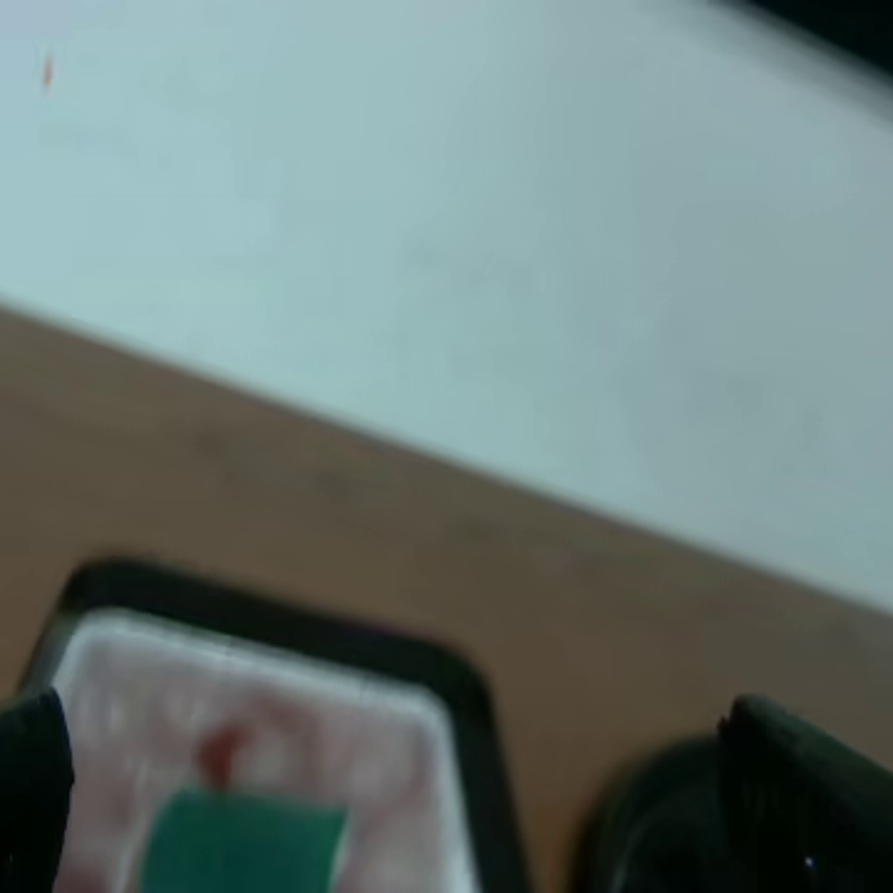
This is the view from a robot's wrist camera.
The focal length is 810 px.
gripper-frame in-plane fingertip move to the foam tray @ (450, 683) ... right by 1.0 inches, down by 7.2 inches
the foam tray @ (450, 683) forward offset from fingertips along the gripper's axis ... 8.2 inches
